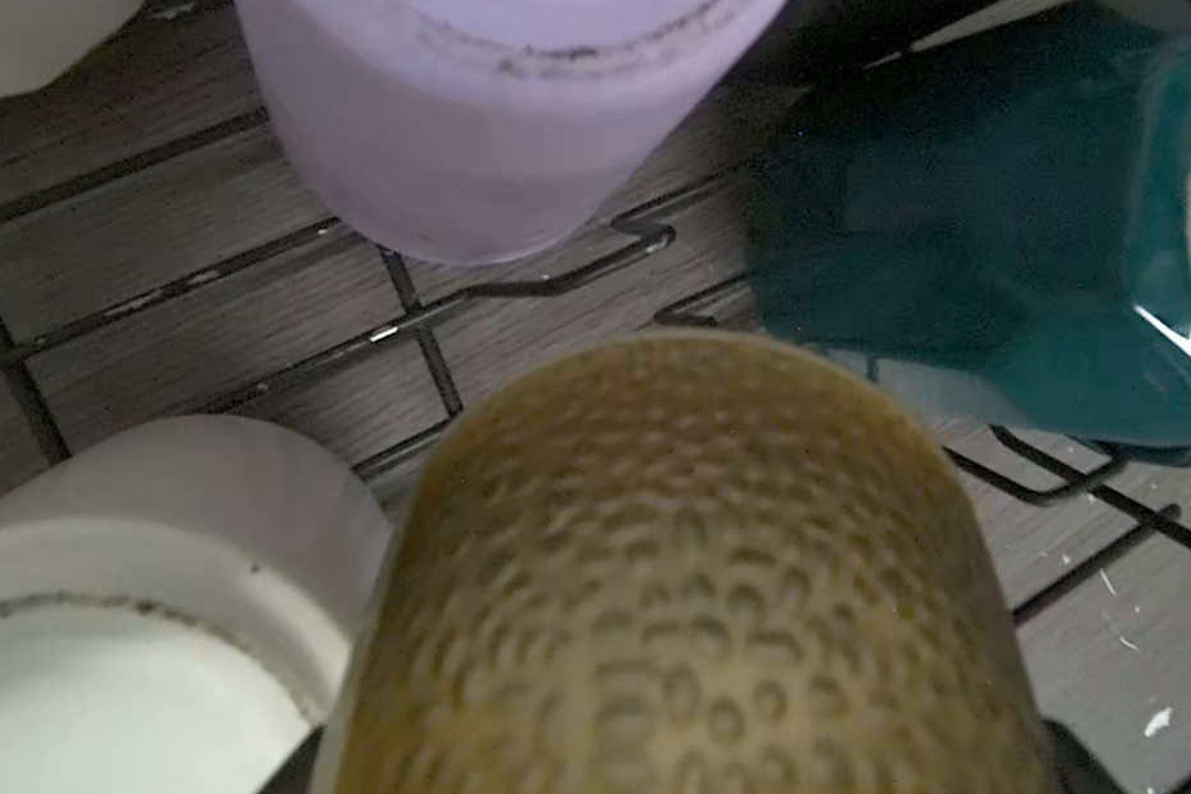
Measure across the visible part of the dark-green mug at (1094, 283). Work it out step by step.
Actual span ≈ 7.2 cm
Edge pixels: (1010, 25), (1151, 457)
Span in the image = √((1151 - 1010)² + (457 - 25)²) = 454 px
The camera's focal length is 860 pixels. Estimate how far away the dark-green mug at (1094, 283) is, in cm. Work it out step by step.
Depth = focal length · actual span / span in the image = 860 · 7.2 / 454 = 13.6 cm
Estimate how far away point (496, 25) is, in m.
0.073
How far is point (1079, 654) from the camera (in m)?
0.290
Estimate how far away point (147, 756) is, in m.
0.105
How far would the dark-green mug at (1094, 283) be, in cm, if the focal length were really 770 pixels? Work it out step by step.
Depth = focal length · actual span / span in the image = 770 · 7.2 / 454 = 12.2 cm
